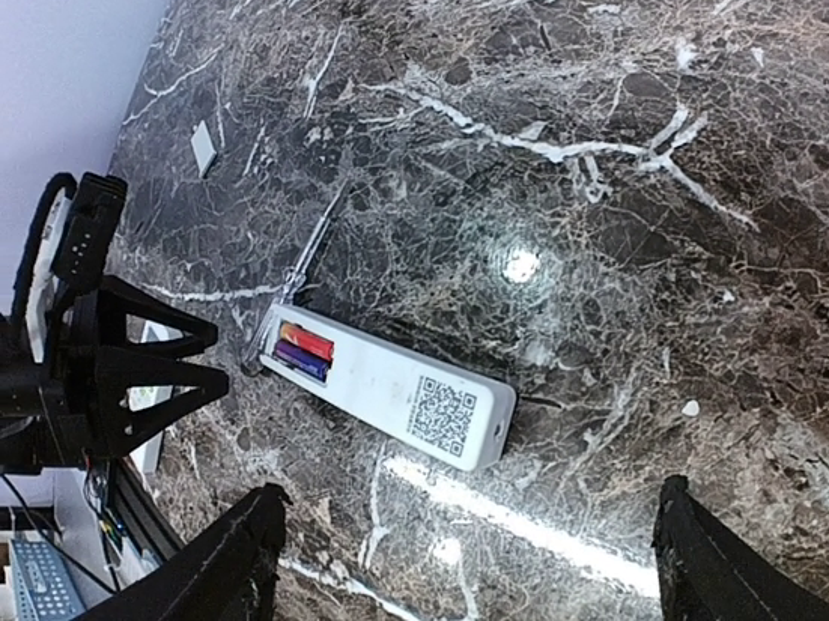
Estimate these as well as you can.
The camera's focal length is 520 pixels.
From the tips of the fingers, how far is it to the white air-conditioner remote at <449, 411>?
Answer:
That's about 4.0in.
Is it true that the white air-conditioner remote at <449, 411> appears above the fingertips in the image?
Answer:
Yes.
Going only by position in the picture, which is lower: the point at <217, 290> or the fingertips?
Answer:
The fingertips are lower in the picture.
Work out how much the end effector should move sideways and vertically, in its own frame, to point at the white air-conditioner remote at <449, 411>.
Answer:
Shift 0.3in left and 1.9in down.
